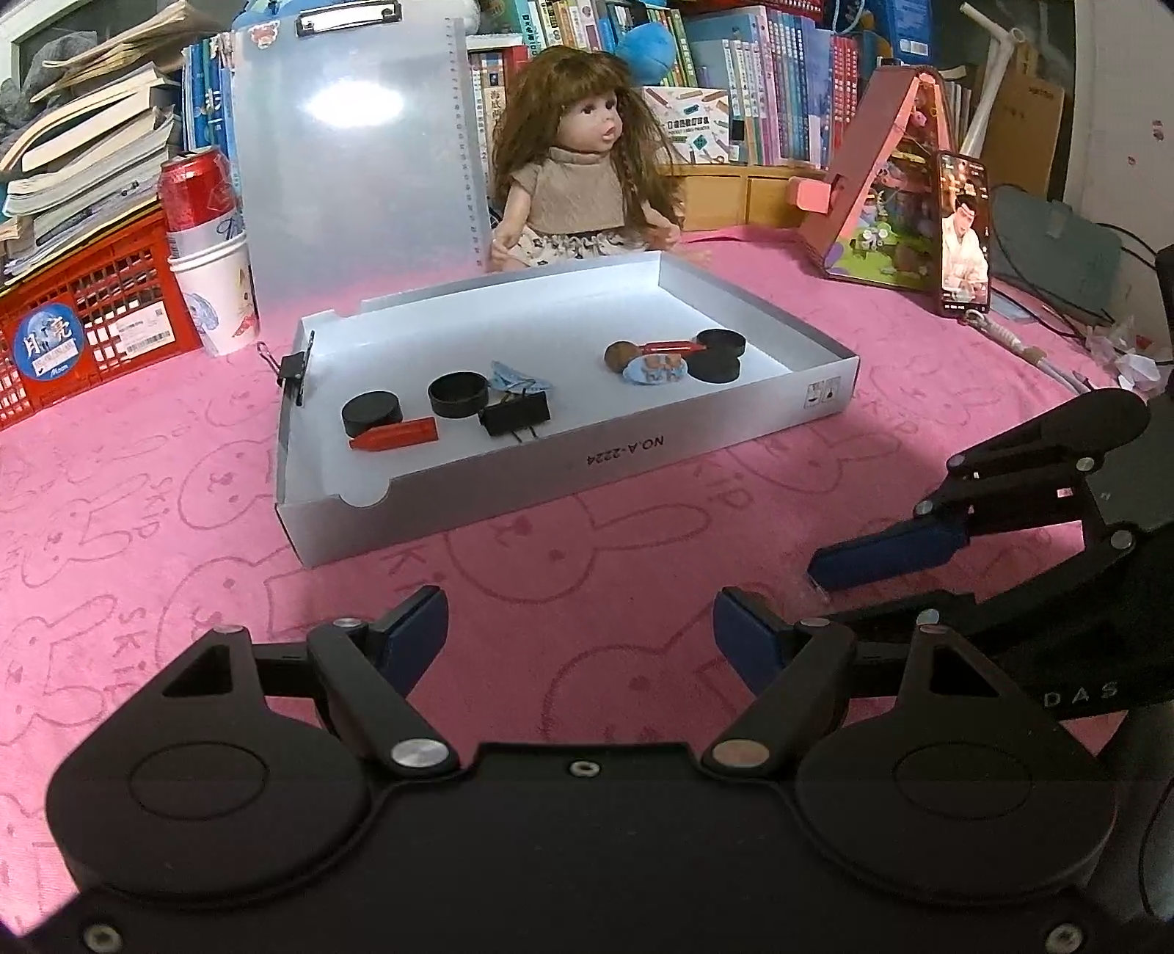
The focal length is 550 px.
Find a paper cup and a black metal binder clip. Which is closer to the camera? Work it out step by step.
Paper cup: pixel (213, 279), depth ≈ 36.2 cm
Black metal binder clip: pixel (515, 412), depth ≈ 27.8 cm
Compare the depths: 27.8 < 36.2
Answer: black metal binder clip
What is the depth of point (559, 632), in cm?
18.7
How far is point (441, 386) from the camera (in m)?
0.304
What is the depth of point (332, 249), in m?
0.420
